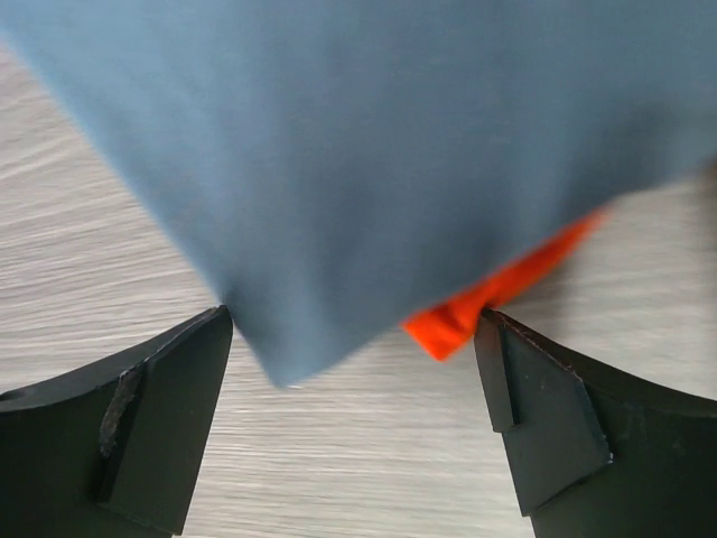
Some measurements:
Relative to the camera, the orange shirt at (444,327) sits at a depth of 156 mm.
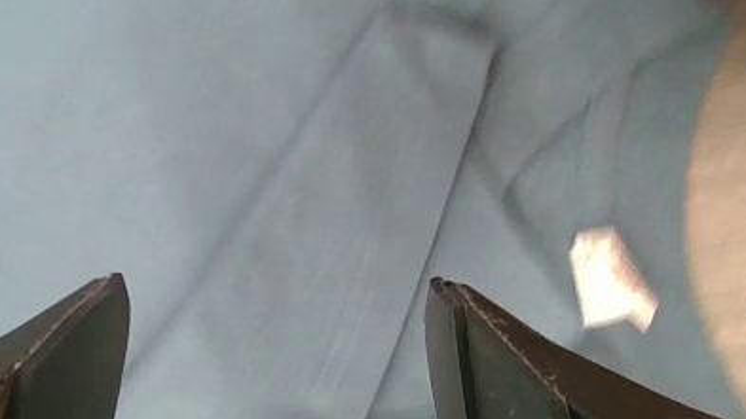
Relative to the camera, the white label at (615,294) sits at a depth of 245 mm.
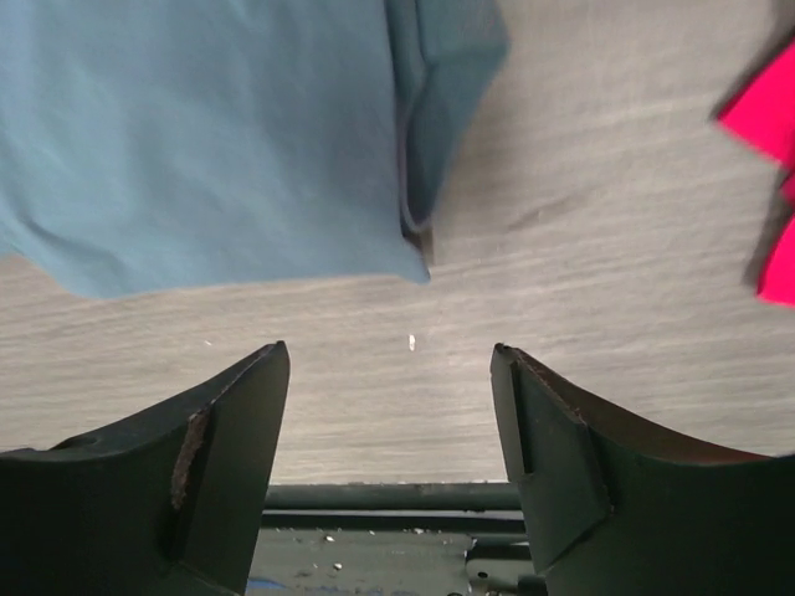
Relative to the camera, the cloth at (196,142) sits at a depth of 180 mm.
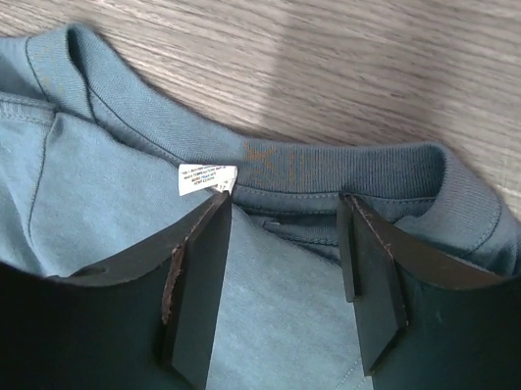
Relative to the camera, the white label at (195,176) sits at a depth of 165 mm.
